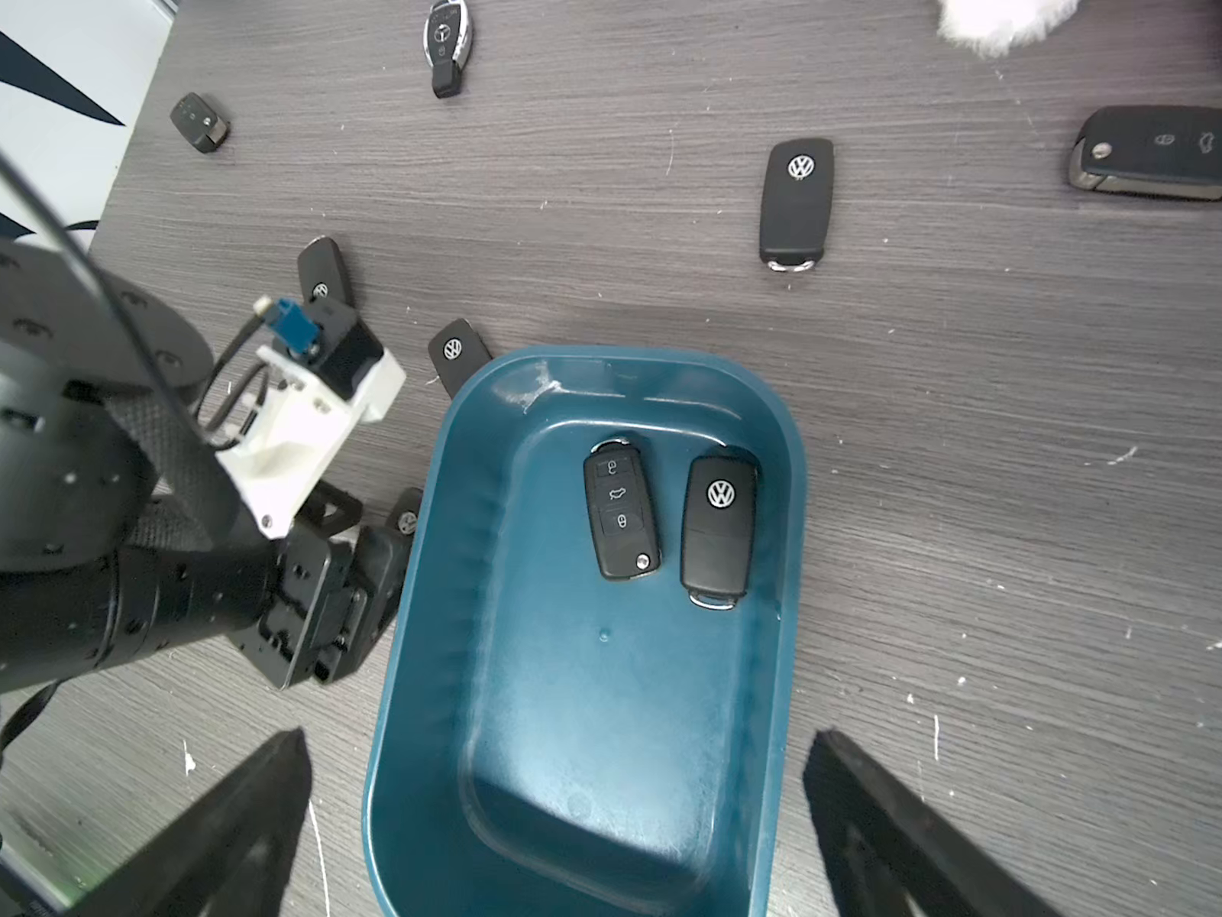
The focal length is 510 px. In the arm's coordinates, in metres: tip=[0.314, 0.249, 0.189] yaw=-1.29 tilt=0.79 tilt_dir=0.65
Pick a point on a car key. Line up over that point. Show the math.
Car key: pixel (622, 520)
Going straight down, the gripper lands at: (698, 662)
Gap right in the image ~ -0.031 m
Gap up in the image ~ 0.064 m
Image right, in the arm's axes = (cos(yaw), sin(yaw)) = (cos(-1.29), sin(-1.29)) = (0.277, -0.961)
Image up, in the arm's axes = (-sin(yaw), cos(yaw)) = (0.961, 0.277)
Move = gap right * image right + gap up * image up = -0.031 * (0.277, -0.961) + 0.064 * (0.961, 0.277) = (0.053, 0.048) m
Goal = tip + move = (0.314, 0.249) + (0.053, 0.048) = (0.367, 0.297) m
Length of the move = sqrt(0.053**2 + 0.048**2) = 0.072 m
Already lined up (within 0.02 m)? 0.072 >= 0.02, so no
